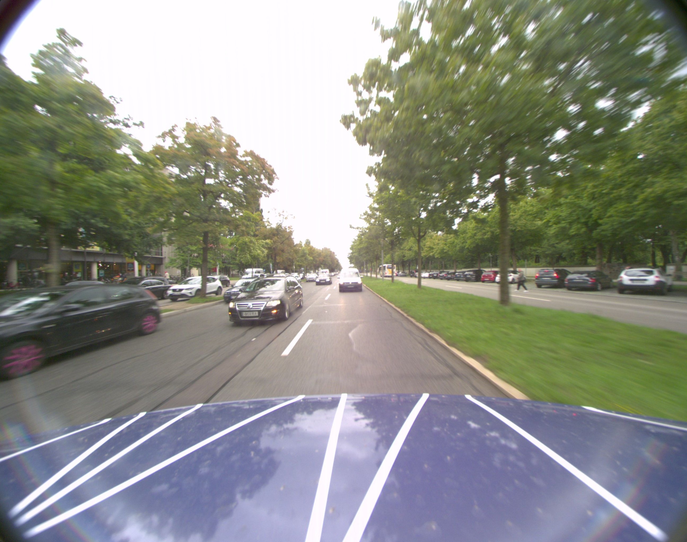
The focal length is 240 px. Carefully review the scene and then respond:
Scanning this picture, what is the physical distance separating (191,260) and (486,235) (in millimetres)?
41915

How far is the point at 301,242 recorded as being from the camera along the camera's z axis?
42597 mm

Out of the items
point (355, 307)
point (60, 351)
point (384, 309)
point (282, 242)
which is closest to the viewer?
point (60, 351)

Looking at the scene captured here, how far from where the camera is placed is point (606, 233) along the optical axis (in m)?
17.3

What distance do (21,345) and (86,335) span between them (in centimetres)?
100

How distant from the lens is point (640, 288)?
14206 millimetres

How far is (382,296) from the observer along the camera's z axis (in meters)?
13.6

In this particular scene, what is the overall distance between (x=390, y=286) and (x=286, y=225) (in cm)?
1535

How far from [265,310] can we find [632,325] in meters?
10.5

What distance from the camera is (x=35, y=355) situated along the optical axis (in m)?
4.21

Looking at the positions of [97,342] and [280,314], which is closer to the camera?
[97,342]

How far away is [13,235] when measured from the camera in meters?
13.2

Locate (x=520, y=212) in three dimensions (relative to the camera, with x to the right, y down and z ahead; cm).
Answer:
(1738, -602, 2388)

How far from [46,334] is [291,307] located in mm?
5499

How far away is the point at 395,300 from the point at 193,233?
35.9 feet

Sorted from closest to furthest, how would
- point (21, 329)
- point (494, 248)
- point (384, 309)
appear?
point (21, 329) → point (384, 309) → point (494, 248)

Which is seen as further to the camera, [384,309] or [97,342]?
[384,309]

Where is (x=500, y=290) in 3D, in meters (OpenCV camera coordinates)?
(4.25, 0.45, 6.59)

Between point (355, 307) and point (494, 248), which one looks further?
point (494, 248)

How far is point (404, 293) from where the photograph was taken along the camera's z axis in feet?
46.9

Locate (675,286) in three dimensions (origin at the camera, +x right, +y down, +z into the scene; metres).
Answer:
(22.72, 0.87, 16.58)

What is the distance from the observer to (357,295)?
15760 millimetres

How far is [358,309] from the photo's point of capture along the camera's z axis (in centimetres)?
1023
